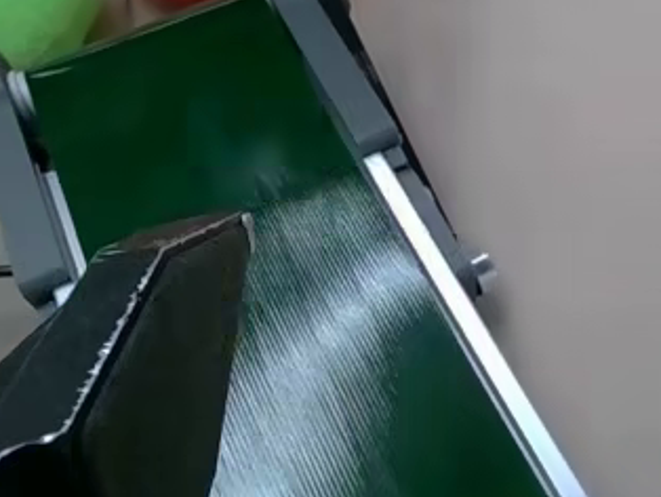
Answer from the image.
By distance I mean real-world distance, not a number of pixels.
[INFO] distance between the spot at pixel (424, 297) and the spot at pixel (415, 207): 29 mm
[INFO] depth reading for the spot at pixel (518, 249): 293 mm
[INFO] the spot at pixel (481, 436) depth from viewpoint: 205 mm
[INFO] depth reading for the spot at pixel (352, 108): 252 mm
